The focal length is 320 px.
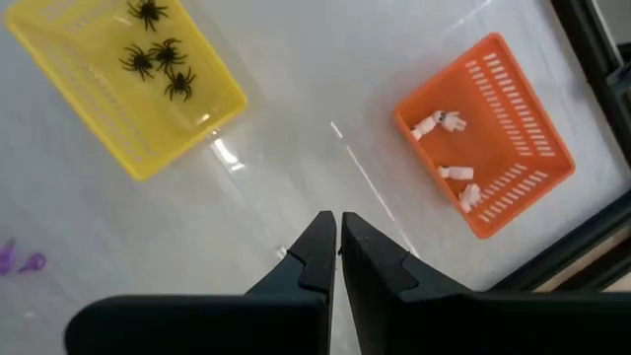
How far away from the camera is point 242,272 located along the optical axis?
0.339 meters

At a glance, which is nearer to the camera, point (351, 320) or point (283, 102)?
point (283, 102)

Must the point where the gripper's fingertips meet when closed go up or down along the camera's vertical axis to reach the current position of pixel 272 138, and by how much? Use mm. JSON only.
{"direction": "up", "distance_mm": 56}

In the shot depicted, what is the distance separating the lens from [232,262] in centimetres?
33.7

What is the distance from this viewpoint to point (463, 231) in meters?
0.358

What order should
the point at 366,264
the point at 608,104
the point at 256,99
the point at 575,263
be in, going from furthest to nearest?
the point at 575,263, the point at 608,104, the point at 256,99, the point at 366,264

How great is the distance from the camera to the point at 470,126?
334 mm

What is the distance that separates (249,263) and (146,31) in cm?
24.5

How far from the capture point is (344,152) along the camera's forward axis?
0.329 meters

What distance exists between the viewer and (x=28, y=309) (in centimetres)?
32.3

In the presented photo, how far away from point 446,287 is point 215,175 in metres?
0.288

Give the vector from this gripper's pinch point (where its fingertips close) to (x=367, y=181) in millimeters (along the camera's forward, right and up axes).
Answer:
(228, 45, 12)

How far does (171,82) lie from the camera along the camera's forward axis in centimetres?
29.8

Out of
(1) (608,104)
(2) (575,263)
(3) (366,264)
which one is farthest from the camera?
(2) (575,263)

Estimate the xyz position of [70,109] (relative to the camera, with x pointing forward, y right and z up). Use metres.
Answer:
(0.297, -0.228, 0.062)

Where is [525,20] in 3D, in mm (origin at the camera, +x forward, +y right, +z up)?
(326, 217, 160)

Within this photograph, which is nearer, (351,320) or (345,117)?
(345,117)

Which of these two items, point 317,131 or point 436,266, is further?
point 436,266

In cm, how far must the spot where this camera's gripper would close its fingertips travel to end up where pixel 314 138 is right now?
22.2

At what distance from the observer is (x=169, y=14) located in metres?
0.287

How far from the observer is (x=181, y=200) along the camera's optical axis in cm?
32.0

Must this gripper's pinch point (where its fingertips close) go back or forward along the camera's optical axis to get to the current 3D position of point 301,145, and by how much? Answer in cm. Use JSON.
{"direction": "forward", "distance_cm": 21.5}

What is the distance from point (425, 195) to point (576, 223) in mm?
192

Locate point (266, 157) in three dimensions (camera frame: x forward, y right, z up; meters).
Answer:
(0.322, -0.048, 0.019)

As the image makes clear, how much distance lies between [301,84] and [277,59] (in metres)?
0.032

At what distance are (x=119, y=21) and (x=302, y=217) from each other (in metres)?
0.248

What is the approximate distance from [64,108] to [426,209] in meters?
0.372
